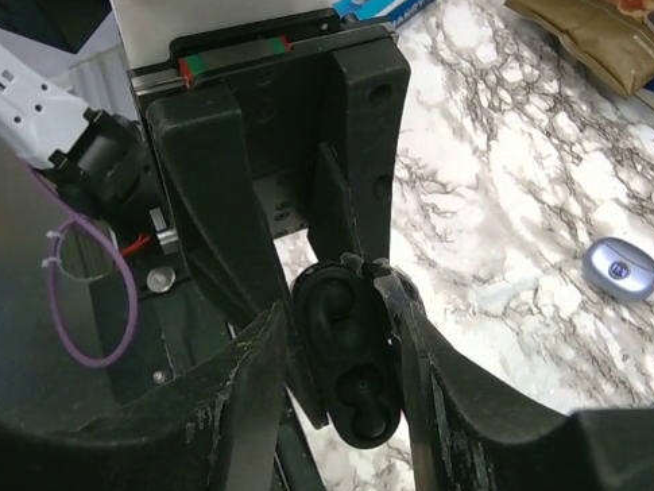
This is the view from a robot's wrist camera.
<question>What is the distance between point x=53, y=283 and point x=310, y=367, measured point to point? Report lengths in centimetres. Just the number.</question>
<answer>49.8</answer>
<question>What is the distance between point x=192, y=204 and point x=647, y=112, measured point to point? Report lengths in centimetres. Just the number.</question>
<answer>54.1</answer>
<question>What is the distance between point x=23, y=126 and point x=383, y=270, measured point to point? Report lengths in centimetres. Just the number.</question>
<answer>39.2</answer>
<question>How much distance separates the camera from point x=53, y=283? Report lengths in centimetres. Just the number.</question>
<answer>58.4</answer>
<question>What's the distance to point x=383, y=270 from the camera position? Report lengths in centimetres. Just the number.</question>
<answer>16.4</answer>
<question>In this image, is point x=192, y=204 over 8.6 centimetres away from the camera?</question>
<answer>yes</answer>
